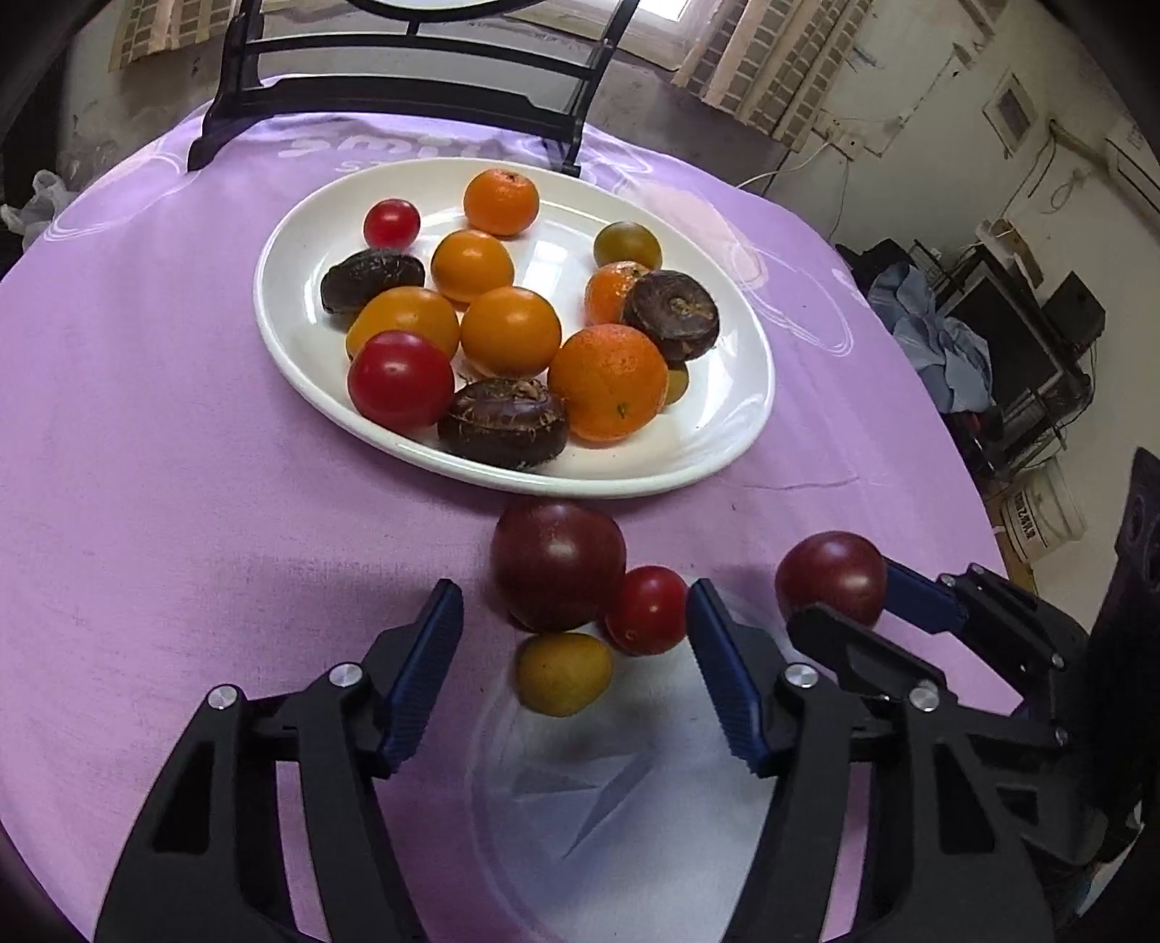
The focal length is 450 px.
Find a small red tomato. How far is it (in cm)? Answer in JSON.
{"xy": [644, 608], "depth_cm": 13.0}
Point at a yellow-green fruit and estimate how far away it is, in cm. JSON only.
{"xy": [565, 672], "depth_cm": 11.5}
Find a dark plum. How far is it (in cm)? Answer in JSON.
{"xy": [557, 565], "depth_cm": 11.9}
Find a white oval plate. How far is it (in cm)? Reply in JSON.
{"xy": [724, 435], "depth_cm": 17.8}
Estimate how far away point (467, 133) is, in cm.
32.5
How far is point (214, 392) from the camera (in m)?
0.13
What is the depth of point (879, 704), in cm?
6.8
